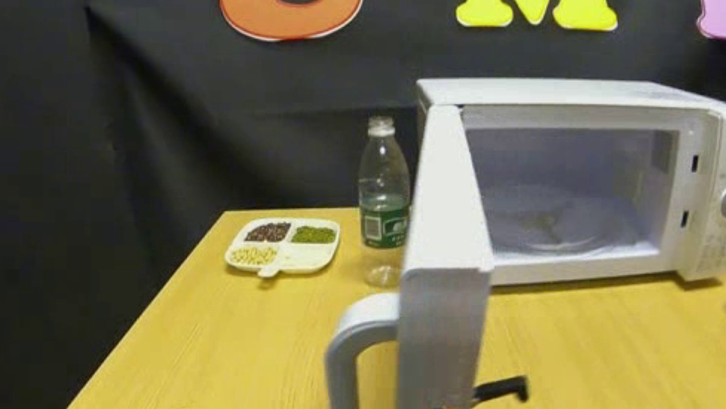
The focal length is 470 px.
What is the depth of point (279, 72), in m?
0.793
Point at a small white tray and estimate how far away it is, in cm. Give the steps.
Position in the image: (251, 256)
Edge pixels: (227, 247), (337, 247)
Apparent size = 337 - 227 = 110 px
Actual size ~ 15.0 cm
Distance from the camera = focal length * actual size / apparent size = 470 * 15.0 / 110 = 64.1 cm
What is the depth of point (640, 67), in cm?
75.4
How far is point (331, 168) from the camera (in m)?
0.840
